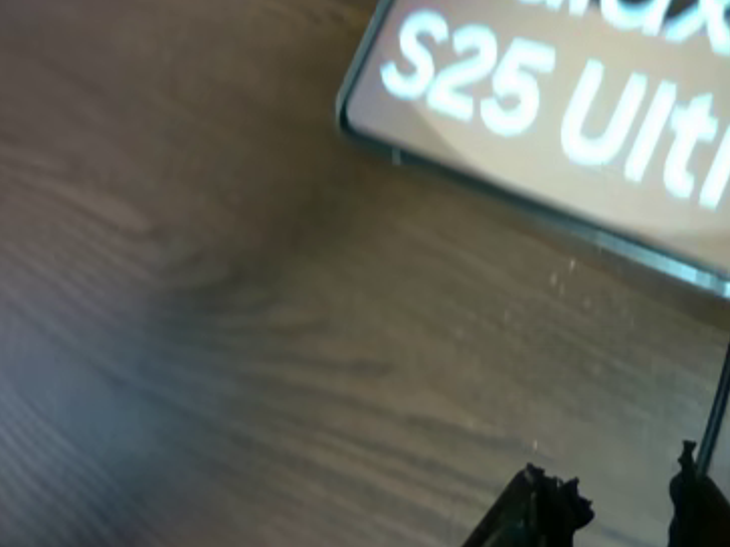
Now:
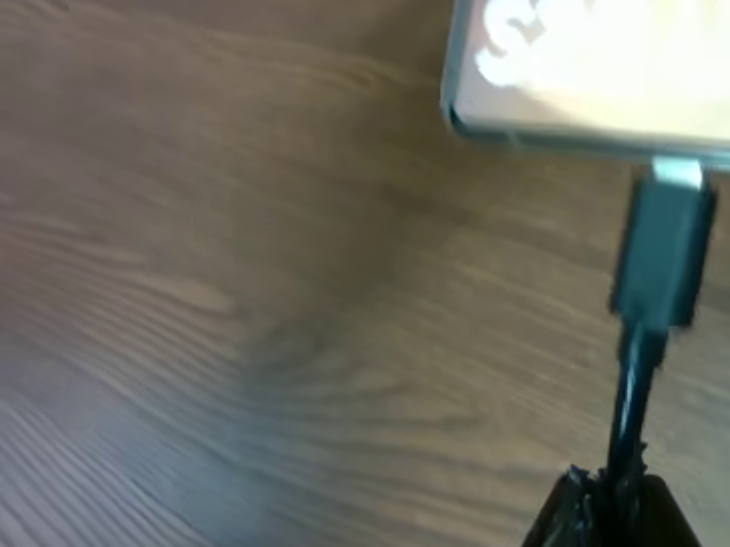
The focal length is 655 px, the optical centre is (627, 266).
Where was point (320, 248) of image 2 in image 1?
[251, 180]
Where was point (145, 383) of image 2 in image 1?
[44, 293]
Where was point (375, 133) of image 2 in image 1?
[322, 73]
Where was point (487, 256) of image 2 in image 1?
[419, 209]
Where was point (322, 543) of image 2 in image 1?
[213, 472]
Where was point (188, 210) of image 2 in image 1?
[114, 122]
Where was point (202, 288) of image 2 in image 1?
[119, 204]
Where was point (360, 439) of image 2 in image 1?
[267, 373]
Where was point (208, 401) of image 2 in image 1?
[110, 319]
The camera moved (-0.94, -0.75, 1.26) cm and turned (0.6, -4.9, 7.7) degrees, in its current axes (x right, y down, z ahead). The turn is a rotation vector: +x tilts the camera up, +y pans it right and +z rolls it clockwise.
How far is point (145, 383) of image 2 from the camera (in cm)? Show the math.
Same point in image 1: (44, 293)
Lens distortion: too large to triangulate
Depth ≈ 39.8 cm
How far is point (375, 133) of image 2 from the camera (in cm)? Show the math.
Same point in image 1: (322, 73)
Lens distortion: small
Corrected for the turn = (322, 73) rotated by (-0.6, 4.9, -7.7) degrees = (367, 124)
Disparity in y = 124 − 133 = -9 px, too small to triangulate
Depth ≈ 37.0 cm
